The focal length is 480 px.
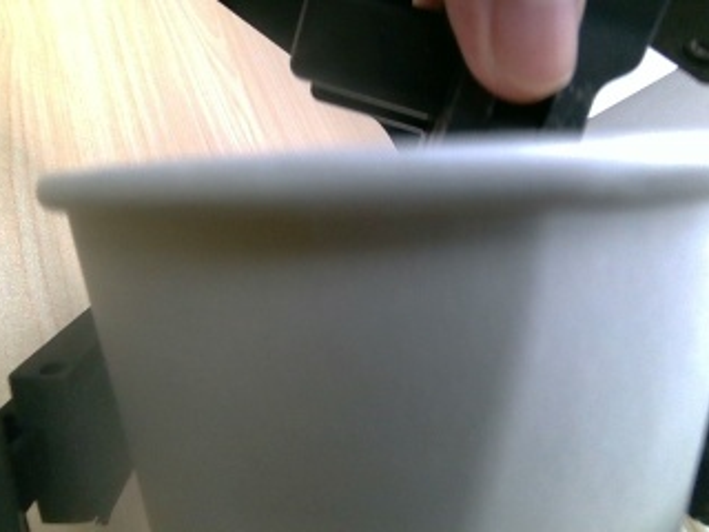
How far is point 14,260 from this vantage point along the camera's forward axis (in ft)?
0.466

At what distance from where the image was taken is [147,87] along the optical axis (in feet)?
0.838

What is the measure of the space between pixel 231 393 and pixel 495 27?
5.9 cm

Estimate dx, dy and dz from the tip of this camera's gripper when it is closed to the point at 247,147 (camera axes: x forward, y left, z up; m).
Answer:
(0.199, 0.074, 0.084)

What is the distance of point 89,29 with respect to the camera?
9.52 inches

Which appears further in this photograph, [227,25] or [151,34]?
[227,25]

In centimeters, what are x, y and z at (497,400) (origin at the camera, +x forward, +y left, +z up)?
(4.7, -1.4, -1.3)

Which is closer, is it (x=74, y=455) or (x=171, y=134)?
(x=74, y=455)

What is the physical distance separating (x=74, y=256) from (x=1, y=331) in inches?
1.53

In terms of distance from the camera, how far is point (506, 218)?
41 mm

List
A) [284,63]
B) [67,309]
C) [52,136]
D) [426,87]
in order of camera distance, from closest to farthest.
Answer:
[426,87], [67,309], [52,136], [284,63]

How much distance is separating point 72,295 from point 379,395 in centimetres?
14.1

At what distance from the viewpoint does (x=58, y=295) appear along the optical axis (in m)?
0.148

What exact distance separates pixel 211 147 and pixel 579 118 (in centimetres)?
23.8

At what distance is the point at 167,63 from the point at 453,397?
30.5cm

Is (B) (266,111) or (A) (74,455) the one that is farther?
(B) (266,111)

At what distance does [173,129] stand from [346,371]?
24.3 centimetres

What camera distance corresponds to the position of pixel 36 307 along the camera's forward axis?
0.140m

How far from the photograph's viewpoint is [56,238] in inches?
6.26

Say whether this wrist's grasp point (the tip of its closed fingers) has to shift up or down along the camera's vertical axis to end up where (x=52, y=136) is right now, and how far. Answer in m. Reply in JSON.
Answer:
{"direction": "up", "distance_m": 0.057}

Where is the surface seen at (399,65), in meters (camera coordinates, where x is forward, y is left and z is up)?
(0.092, -0.009, 0.038)

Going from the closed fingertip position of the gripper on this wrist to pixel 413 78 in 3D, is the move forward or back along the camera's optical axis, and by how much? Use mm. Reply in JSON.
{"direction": "back", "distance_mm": 20}

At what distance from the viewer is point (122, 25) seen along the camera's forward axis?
10.68 inches

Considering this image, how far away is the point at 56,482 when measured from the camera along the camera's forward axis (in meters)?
0.066

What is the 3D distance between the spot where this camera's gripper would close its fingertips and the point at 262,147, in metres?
0.244

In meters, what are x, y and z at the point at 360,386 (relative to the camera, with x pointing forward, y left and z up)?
(0.047, 0.000, -0.012)

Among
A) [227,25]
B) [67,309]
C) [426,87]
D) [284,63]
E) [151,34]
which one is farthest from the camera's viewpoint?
[284,63]
